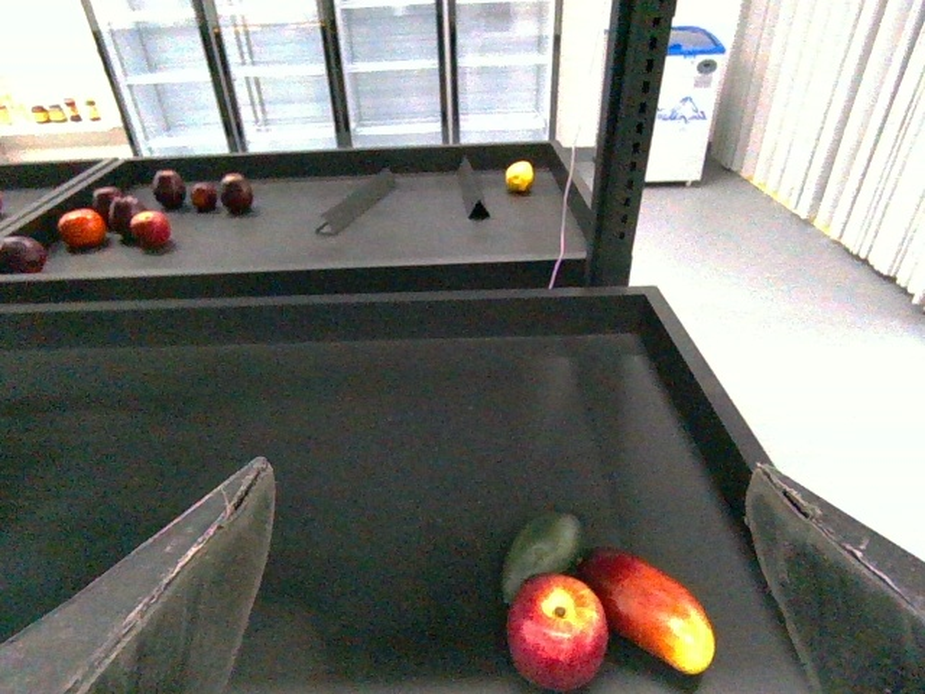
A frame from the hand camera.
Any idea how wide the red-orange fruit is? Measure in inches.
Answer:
2.4 in
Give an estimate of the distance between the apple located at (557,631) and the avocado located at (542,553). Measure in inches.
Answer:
3.3 in
